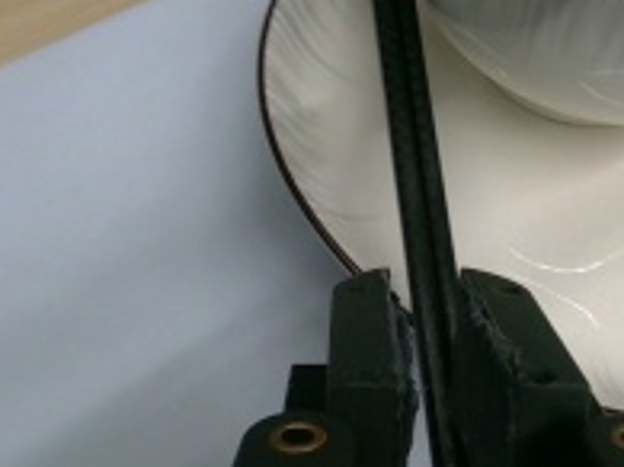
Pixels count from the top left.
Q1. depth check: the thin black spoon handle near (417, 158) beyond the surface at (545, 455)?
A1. Yep

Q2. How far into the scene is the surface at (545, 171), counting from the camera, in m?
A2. About 0.189 m.

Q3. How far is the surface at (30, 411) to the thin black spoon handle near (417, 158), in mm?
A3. 106 mm

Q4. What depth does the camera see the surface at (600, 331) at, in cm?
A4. About 16.3 cm from the camera.

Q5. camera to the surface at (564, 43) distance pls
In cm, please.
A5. Approximately 14.3 cm.

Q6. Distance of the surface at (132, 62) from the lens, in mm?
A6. Somewhere near 213 mm.

